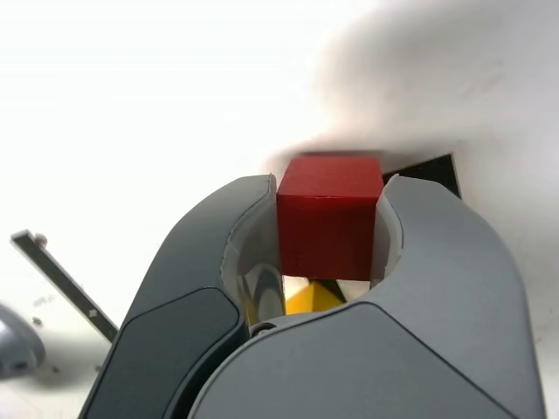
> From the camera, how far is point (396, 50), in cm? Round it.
Around 15 cm.
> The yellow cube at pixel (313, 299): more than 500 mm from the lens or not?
No.
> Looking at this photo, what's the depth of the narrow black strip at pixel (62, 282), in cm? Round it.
26 cm, roughly.
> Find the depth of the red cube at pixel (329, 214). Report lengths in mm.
The red cube at pixel (329, 214) sits about 121 mm away.
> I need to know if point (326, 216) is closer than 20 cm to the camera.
Yes.
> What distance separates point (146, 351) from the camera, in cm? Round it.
Around 6 cm.
